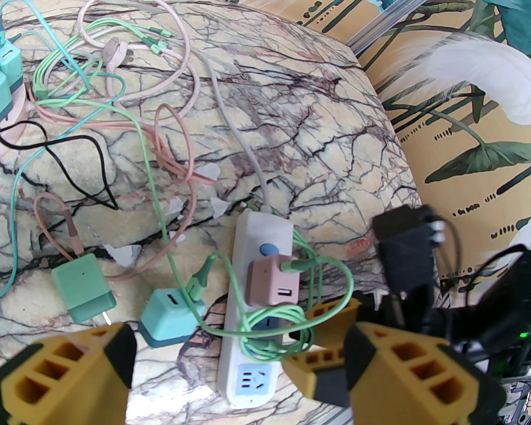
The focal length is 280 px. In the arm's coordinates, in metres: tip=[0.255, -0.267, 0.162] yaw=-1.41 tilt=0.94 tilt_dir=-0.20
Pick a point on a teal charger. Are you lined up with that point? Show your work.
Teal charger: at (172, 317)
Spot straight below the gripper: (162, 319)
Offset right in the image ≈ 0.008 m
Offset up in the image ≈ 0.003 m
Image right, in the arm's axes = (cos(yaw), sin(yaw)) = (cos(-1.41), sin(-1.41)) = (0.160, -0.987)
Image up, in the arm's axes = (-sin(yaw), cos(yaw)) = (0.987, 0.160)
Move = offset right × image right + offset up × image up = 0.008 × (0.160, -0.987) + 0.003 × (0.987, 0.160) = (0.004, -0.007) m
New position = tip + move = (0.255, -0.267) + (0.004, -0.007) = (0.259, -0.274) m
Length of the move = √(0.004² + (-0.007)²) = 0.008 m
Lined up (within 0.02 m)? 0.008 < 0.02, so yes
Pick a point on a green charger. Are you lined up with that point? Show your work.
Green charger: at (83, 286)
Spot straight below the gripper: (162, 319)
Offset right in the image ≈ -0.059 m
Offset up in the image ≈ 0.019 m
Image right, in the arm's axes = (cos(yaw), sin(yaw)) = (cos(-1.41), sin(-1.41)) = (0.160, -0.987)
Image up, in the arm's axes = (-sin(yaw), cos(yaw)) = (0.987, 0.160)
Move = offset right × image right + offset up × image up = -0.059 × (0.160, -0.987) + 0.019 × (0.987, 0.160) = (0.009, 0.061) m
New position = tip + move = (0.255, -0.267) + (0.009, 0.061) = (0.264, -0.206) m
Length of the move = √(0.009² + 0.061²) = 0.062 m
Lined up (within 0.02 m)? 0.062 ≥ 0.02, so no
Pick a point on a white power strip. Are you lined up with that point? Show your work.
White power strip: at (236, 348)
Spot straight below the gripper: (162, 319)
Offset right in the image ≈ 0.069 m
Offset up in the image ≈ -0.026 m
Image right, in the arm's axes = (cos(yaw), sin(yaw)) = (cos(-1.41), sin(-1.41)) = (0.160, -0.987)
Image up, in the arm's axes = (-sin(yaw), cos(yaw)) = (0.987, 0.160)
Move = offset right × image right + offset up × image up = 0.069 × (0.160, -0.987) + (-0.026) × (0.987, 0.160) = (-0.015, -0.072) m
New position = tip + move = (0.255, -0.267) + (-0.015, -0.072) = (0.240, -0.339) m
Length of the move = √((-0.015)² + (-0.072)²) = 0.074 m
Lined up (within 0.02 m)? 0.074 ≥ 0.02, so no
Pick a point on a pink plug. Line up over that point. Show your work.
Pink plug: at (271, 280)
Spot straight below the gripper: (162, 319)
Offset right in the image ≈ 0.073 m
Offset up in the image ≈ 0.031 m
Image right, in the arm's axes = (cos(yaw), sin(yaw)) = (cos(-1.41), sin(-1.41)) = (0.160, -0.987)
Image up, in the arm's axes = (-sin(yaw), cos(yaw)) = (0.987, 0.160)
Move = offset right × image right + offset up × image up = 0.073 × (0.160, -0.987) + 0.031 × (0.987, 0.160) = (0.042, -0.067) m
New position = tip + move = (0.255, -0.267) + (0.042, -0.067) = (0.297, -0.334) m
Length of the move = √(0.042² + (-0.067)²) = 0.079 m
Lined up before the move (within 0.02 m)? 0.079 ≥ 0.02, so no
